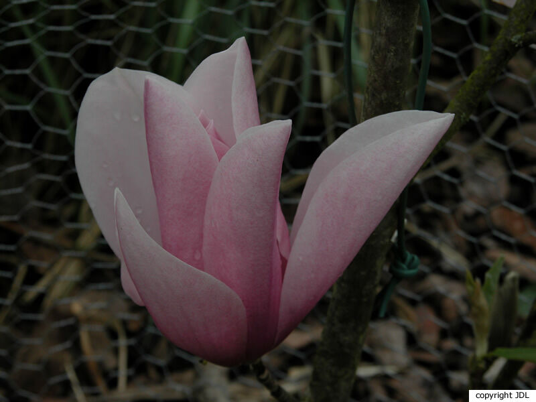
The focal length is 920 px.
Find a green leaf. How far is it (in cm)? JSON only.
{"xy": [478, 314], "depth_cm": 42.4}
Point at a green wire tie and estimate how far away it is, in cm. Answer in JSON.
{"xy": [397, 275], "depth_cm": 38.2}
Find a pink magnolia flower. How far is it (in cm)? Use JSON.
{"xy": [228, 202], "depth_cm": 28.9}
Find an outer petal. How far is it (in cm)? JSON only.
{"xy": [249, 227], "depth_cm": 29.1}
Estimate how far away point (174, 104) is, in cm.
29.5
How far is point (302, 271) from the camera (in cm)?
29.9
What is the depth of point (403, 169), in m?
0.28
